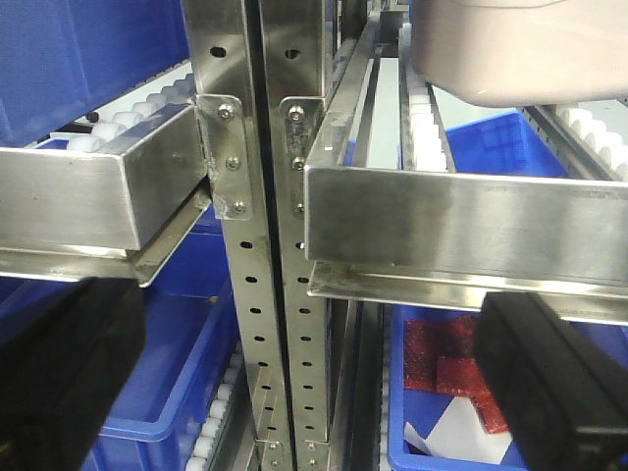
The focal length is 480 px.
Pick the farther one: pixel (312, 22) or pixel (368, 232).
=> Pixel (312, 22)
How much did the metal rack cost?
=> Can't tell from a photo.
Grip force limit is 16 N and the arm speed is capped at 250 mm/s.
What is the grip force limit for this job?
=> The grip force limit is 16 N.
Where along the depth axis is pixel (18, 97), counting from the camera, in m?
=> 0.344 m
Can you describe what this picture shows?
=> A close view of a metal rack with perforated posts, shiny horizontal beams and rows of white rollers, with blue bins around it, one holding something red and something white, and dark blurred gripper fingers at the lower edges.
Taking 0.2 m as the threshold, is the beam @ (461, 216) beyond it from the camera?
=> Yep
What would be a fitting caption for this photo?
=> Blue bins on a metal rack fitted with white rollers.
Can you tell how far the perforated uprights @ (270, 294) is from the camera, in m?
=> 0.503 m
